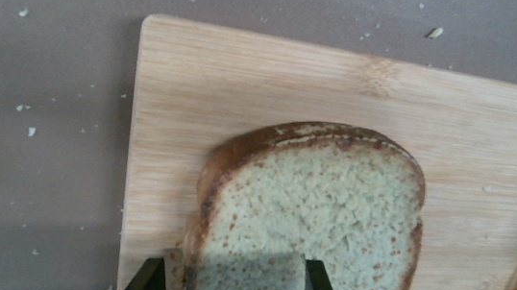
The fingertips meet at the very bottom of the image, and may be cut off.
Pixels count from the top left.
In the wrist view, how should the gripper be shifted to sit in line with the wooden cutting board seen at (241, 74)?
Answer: Right: 0 inches, up: 3 inches
